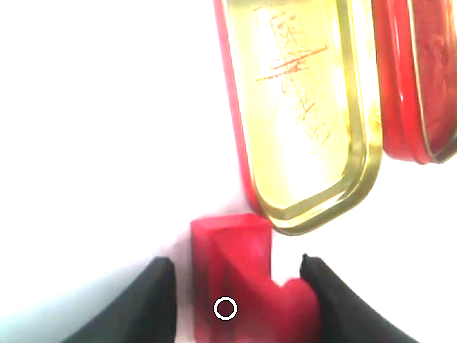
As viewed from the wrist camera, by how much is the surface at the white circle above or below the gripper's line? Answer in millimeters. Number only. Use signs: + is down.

+5

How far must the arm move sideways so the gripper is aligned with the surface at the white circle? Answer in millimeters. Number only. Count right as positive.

-3

